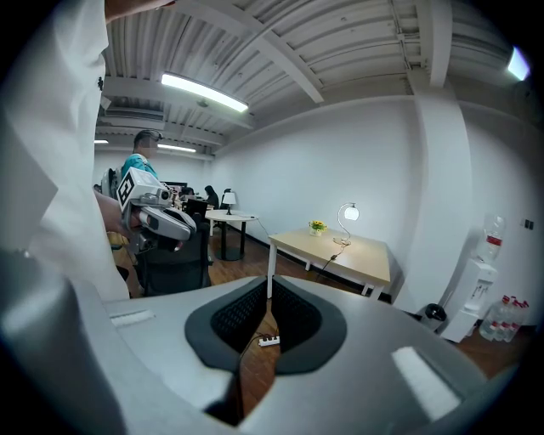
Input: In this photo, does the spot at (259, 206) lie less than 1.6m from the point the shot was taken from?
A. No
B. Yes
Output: A. No
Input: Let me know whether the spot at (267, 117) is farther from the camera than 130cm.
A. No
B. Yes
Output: B. Yes
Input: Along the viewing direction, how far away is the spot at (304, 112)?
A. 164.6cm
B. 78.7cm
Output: A. 164.6cm
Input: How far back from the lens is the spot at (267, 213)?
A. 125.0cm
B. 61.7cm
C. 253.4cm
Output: C. 253.4cm
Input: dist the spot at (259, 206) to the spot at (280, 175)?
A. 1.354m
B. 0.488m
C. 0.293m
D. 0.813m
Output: D. 0.813m
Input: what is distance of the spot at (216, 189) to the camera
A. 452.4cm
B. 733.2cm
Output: A. 452.4cm
